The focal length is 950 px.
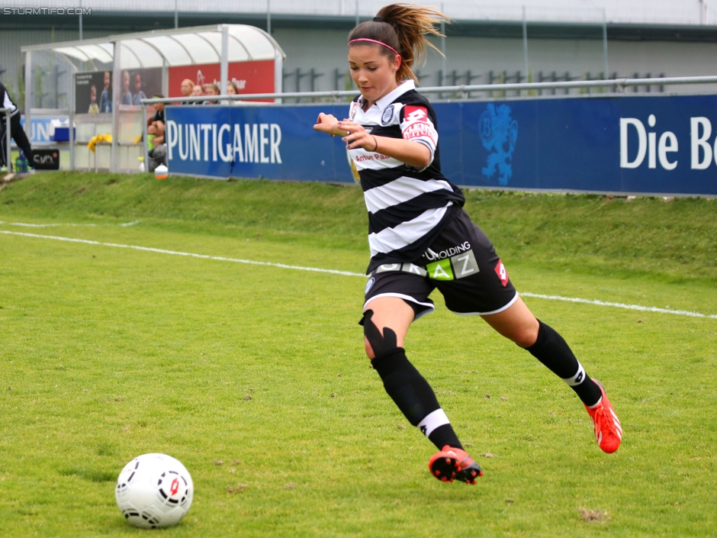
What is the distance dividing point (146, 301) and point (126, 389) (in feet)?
10.9

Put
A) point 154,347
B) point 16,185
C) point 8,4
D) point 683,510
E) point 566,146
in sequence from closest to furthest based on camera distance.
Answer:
point 683,510 → point 154,347 → point 566,146 → point 16,185 → point 8,4

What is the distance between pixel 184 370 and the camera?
20.3ft

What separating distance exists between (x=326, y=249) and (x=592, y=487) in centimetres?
947

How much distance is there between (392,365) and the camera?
390 cm

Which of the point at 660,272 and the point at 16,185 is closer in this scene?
the point at 660,272

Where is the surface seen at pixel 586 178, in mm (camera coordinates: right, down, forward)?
(3009, -1195, 12563)

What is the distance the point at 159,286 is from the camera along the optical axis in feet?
32.0

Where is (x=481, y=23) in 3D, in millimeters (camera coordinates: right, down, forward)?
(5565, -11096, 43094)

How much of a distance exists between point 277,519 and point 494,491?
0.94 m

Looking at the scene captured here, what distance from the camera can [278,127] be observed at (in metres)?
16.6

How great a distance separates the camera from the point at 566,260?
11.4 meters

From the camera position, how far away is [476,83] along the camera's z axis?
4675 cm

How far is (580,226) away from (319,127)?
8.82 m

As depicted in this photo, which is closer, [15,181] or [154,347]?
[154,347]

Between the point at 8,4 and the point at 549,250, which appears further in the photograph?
the point at 8,4

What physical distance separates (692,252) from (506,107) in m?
3.83

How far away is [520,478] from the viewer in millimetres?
4117

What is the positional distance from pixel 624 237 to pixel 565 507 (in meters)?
8.24

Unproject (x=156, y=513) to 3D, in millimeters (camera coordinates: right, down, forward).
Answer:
(-738, 896, 3490)

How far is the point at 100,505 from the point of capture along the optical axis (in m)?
3.74

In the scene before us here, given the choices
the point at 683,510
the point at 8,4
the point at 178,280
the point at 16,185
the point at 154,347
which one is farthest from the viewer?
the point at 8,4

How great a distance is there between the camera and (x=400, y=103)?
4160mm
